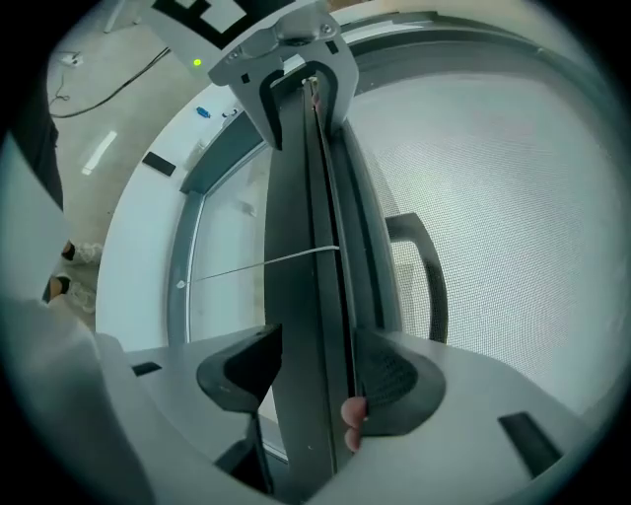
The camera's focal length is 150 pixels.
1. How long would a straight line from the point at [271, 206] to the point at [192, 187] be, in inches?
About 22.9 inches
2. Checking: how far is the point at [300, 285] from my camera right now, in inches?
About 5.3 inches
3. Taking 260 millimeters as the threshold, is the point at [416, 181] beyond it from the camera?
No
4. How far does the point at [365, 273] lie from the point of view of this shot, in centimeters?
About 11.6 centimeters
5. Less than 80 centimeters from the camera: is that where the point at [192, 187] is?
Yes
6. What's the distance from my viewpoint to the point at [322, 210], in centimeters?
About 13.6 centimeters
